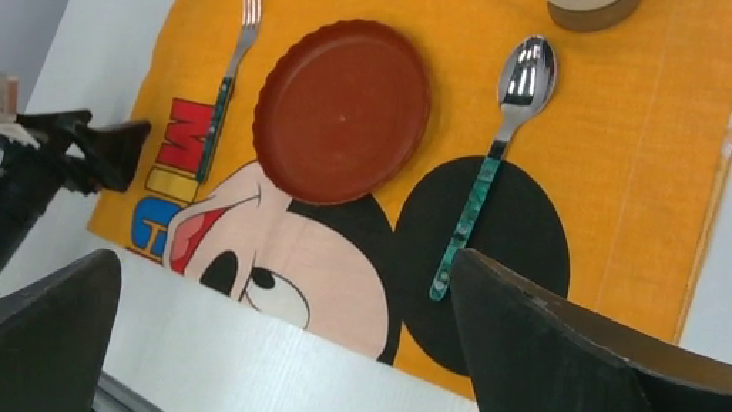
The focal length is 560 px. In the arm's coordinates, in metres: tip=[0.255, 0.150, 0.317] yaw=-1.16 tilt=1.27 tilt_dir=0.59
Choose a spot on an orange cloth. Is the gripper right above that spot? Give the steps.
Orange cloth: pixel (628, 150)
Going straight down, the gripper lands at: (498, 337)
Gap right in the picture ≈ 0.103 m
Gap up in the picture ≈ 0.121 m
Picture right, in the arm's axes = (cos(yaw), sin(yaw)) = (cos(-1.16), sin(-1.16)) = (0.399, -0.917)
Picture up, in the arm's axes = (-sin(yaw), cos(yaw)) = (0.917, 0.399)
Move = gap right × picture right + gap up × picture up = 0.103 × (0.399, -0.917) + 0.121 × (0.917, 0.399) = (0.152, -0.046) m
Target = tip + move = (0.255, 0.150) + (0.152, -0.046) = (0.407, 0.104) m
Length of the move = √(0.152² + (-0.046)²) = 0.159 m
Lined up (within 0.02 m)? 0.159 ≥ 0.02, so no
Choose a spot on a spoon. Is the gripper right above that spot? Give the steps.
Spoon: pixel (527, 83)
Going straight down, the gripper lands at: (498, 337)
Gap right in the picture ≈ 0.046 m
Gap up in the picture ≈ 0.179 m
Picture right, in the arm's axes = (cos(yaw), sin(yaw)) = (cos(-1.16), sin(-1.16)) = (0.399, -0.917)
Picture up, in the arm's axes = (-sin(yaw), cos(yaw)) = (0.917, 0.399)
Move = gap right × picture right + gap up × picture up = 0.046 × (0.399, -0.917) + 0.179 × (0.917, 0.399) = (0.182, 0.029) m
Target = tip + move = (0.255, 0.150) + (0.182, 0.029) = (0.437, 0.179) m
Length of the move = √(0.182² + 0.029²) = 0.184 m
Lined up (within 0.02 m)? 0.184 ≥ 0.02, so no
